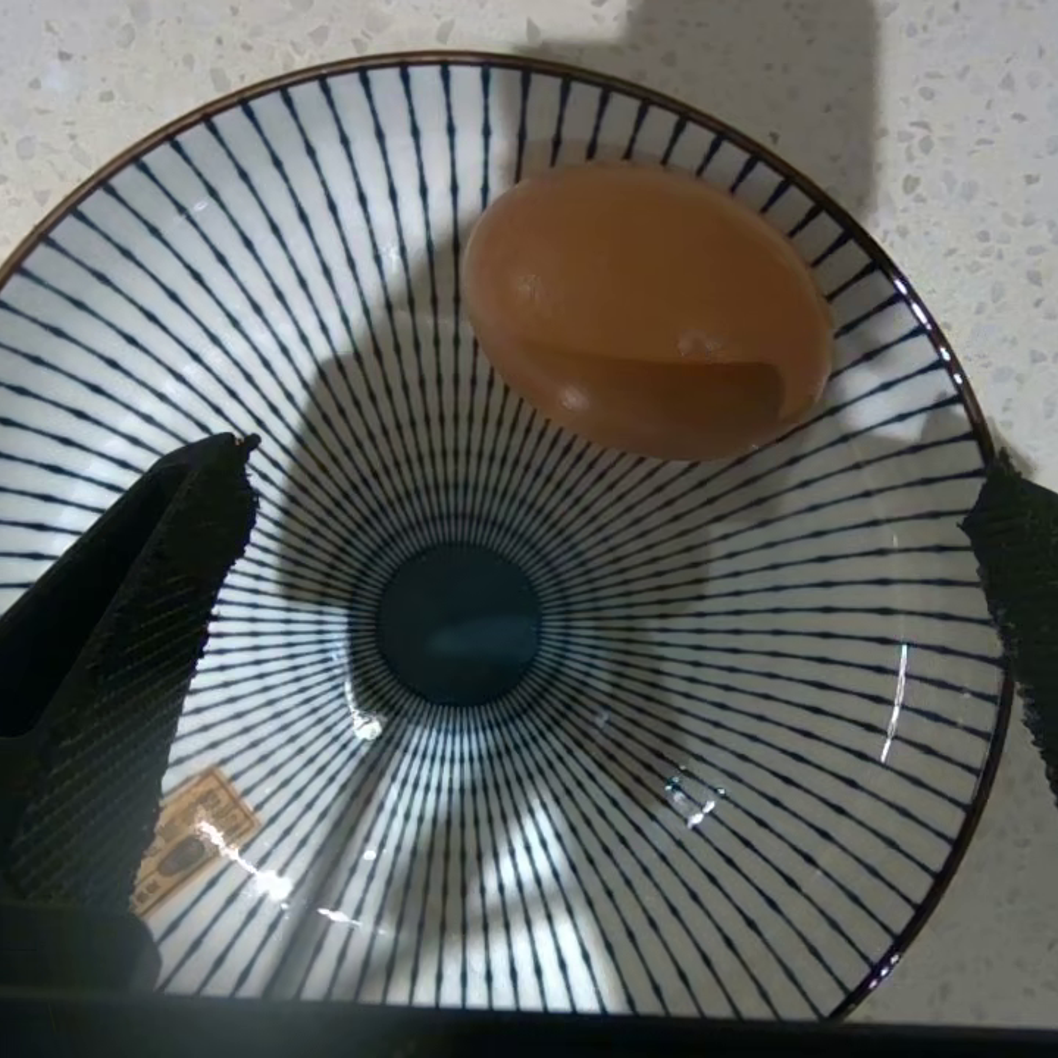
How far should the jaws open to grab the orange-brown egg?
a. 58 mm b. 28 mm
=> a. 58 mm
What depth would a depth sensor at the camera report for the striped plate?
a. 153 mm b. 78 mm c. 109 mm
=> a. 153 mm
From this vantage point, how far off is the orange-brown egg?
a. 40 mm b. 138 mm c. 91 mm d. 60 mm
=> b. 138 mm
What is the Euclidean distance between the striped plate and the orange-brown egg?
a. 65 mm b. 41 mm c. 101 mm
=> c. 101 mm
